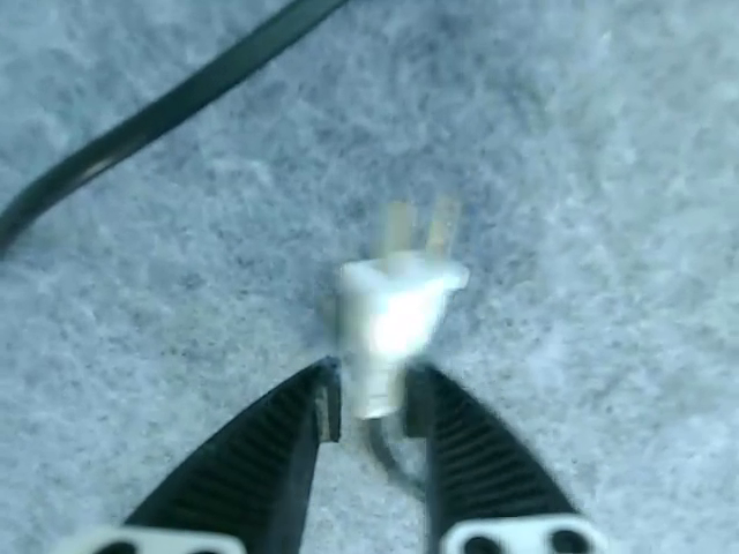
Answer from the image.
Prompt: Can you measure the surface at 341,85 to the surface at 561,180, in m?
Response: Somewhere around 0.050 metres.

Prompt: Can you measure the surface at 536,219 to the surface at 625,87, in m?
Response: Somewhere around 0.031 metres.

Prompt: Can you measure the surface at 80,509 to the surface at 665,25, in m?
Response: Somewhere around 0.184 metres.

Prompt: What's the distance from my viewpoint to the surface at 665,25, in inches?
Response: Maybe 3.9 inches.

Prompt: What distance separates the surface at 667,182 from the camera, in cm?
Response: That's 11.2 centimetres.

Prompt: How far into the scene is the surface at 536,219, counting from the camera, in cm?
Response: Close to 11.4 centimetres.

